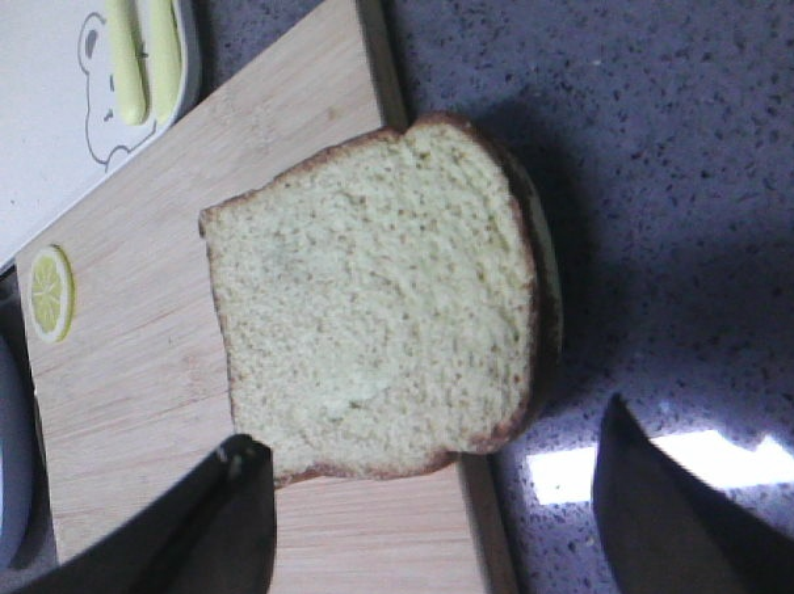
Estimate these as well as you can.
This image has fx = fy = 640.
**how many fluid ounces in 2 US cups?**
16 fluid ounces

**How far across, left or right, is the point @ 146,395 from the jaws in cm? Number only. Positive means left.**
+14.3

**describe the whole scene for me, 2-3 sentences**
Looking down at a dark speckled countertop with a light wooden board on it, and sliced bread, apparently stacked, hanging over the board's edge. A lemon slice sits on the board, and at the top left there's a white item with a bear outline and pale yellow handle-like pieces. Two dark gripper fingers show at the bottom, and part of a bluish rounded object is at the left edge.

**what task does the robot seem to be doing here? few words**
handling a sandwich or sliced bread

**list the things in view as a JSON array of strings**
["sliced bread", "wooden board", "lemon slice", "white item with bear outline", "pale yellow handle-like pieces", "bluish rounded object", "dark speckled countertop", "gripper fingers"]

